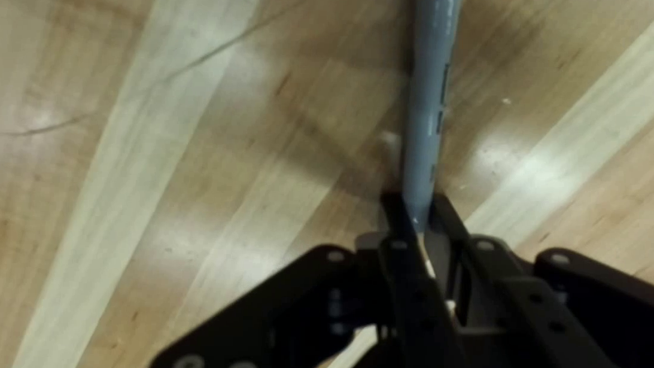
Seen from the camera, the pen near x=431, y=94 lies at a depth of 137 mm.
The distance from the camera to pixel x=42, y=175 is 167 mm.
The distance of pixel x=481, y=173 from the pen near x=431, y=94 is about 41 mm.
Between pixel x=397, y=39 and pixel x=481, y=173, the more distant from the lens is pixel x=481, y=173.
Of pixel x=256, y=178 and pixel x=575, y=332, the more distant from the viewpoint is pixel x=256, y=178.
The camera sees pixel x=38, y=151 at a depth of 162 mm.
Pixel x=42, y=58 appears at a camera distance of 145 mm.
